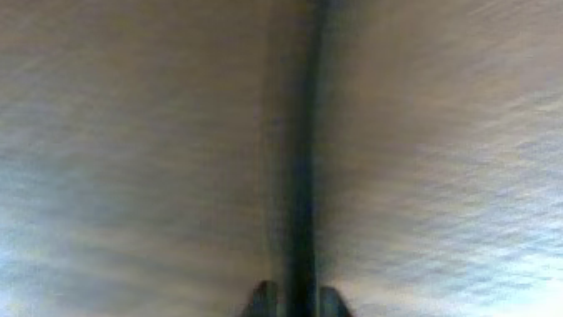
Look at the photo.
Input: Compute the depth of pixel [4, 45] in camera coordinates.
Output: around 4.1 inches
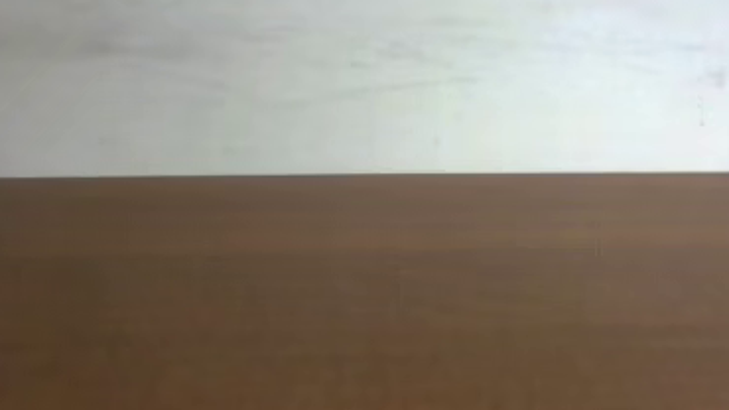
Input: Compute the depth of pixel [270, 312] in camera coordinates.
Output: around 16.5 inches
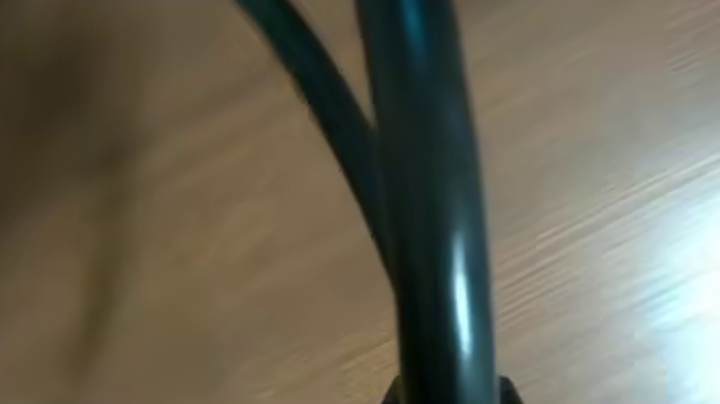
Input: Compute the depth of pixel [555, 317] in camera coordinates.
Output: around 8.3 inches
